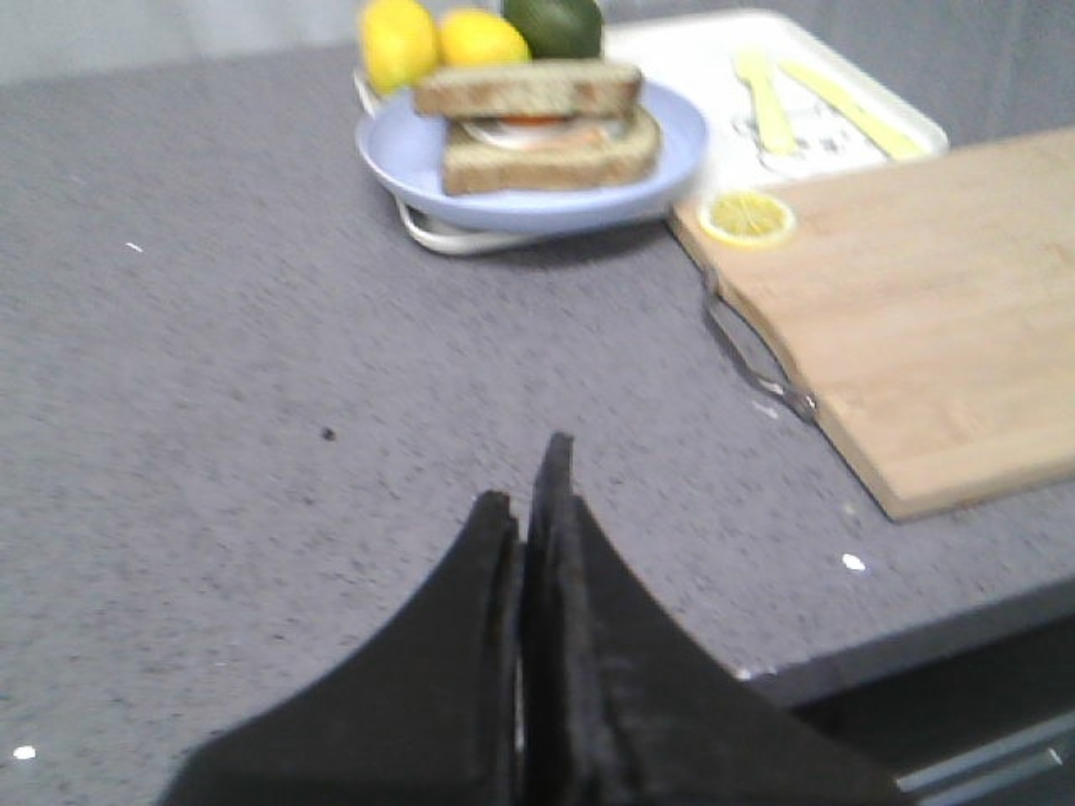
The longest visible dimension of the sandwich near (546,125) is 13.7 cm.
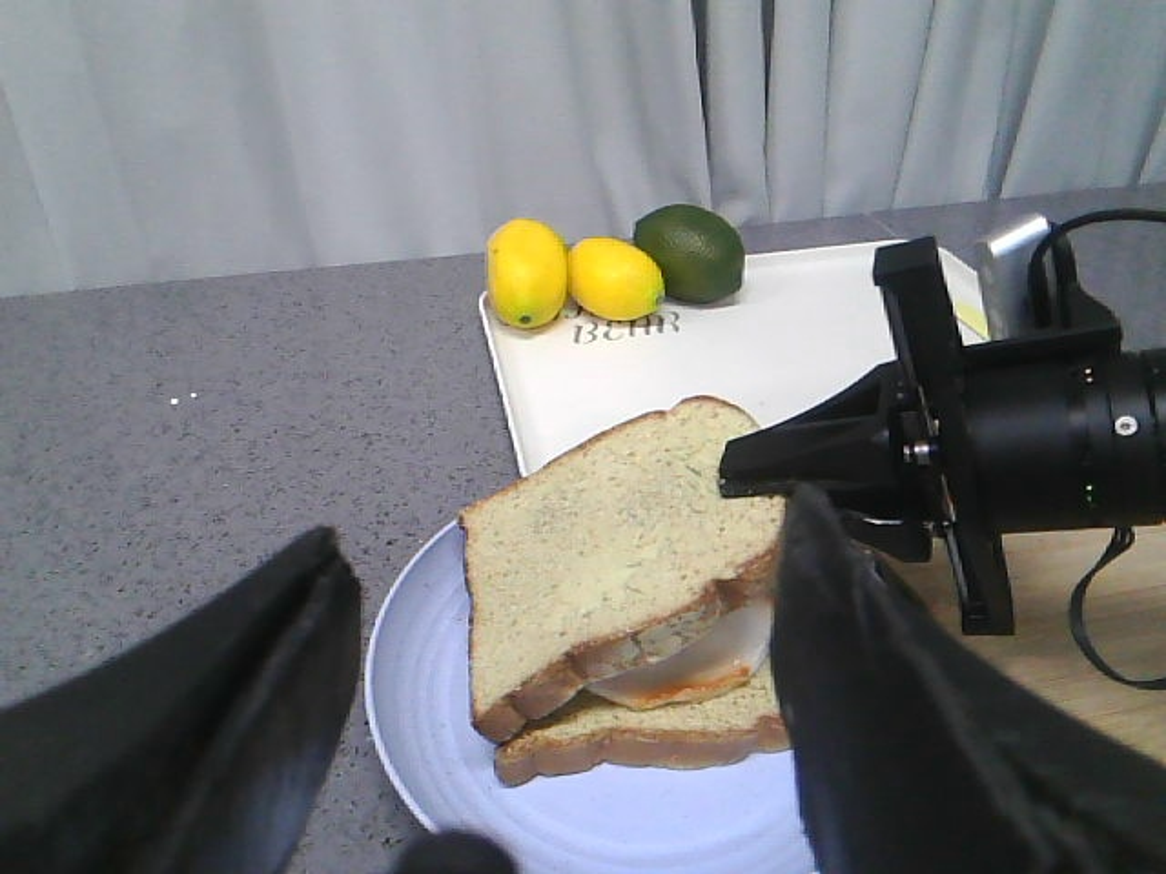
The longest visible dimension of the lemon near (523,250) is 7.8 cm.
